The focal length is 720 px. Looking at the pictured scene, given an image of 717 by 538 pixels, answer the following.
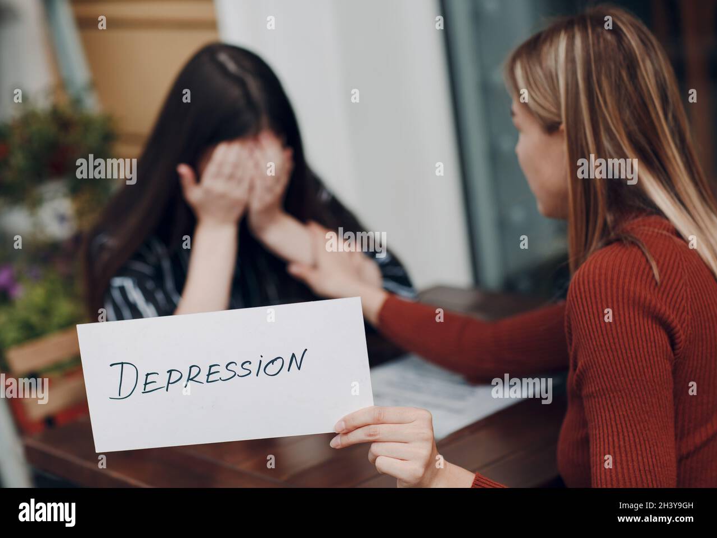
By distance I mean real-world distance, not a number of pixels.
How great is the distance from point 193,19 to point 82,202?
0.92 m

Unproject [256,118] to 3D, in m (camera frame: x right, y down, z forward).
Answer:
(-0.18, -0.26, 1.26)

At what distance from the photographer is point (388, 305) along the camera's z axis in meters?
1.28

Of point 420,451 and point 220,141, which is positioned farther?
point 220,141

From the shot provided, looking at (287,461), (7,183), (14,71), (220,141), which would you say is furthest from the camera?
(14,71)

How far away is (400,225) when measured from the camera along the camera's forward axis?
259cm

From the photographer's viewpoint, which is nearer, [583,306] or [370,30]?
[583,306]

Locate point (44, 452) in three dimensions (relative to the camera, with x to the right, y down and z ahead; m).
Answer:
(-0.51, 0.30, 1.16)

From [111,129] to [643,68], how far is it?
216 cm

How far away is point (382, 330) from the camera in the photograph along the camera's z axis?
4.24 ft

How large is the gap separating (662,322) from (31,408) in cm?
148

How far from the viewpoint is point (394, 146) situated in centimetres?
252

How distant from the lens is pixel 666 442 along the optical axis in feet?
2.37

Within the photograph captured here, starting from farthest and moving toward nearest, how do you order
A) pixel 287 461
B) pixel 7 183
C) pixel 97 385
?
pixel 7 183 → pixel 287 461 → pixel 97 385

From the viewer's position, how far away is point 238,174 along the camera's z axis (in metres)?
1.28

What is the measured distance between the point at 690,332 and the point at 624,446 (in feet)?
0.47

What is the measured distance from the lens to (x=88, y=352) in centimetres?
72

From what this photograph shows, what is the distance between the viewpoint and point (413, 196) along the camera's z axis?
2575 millimetres

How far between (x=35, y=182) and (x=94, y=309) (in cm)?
114

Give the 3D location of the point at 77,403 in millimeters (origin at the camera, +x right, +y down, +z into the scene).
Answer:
(-679, 325, 1730)

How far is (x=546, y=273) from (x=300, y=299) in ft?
4.73

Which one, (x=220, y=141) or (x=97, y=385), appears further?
(x=220, y=141)

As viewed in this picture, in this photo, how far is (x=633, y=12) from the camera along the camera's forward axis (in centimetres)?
250
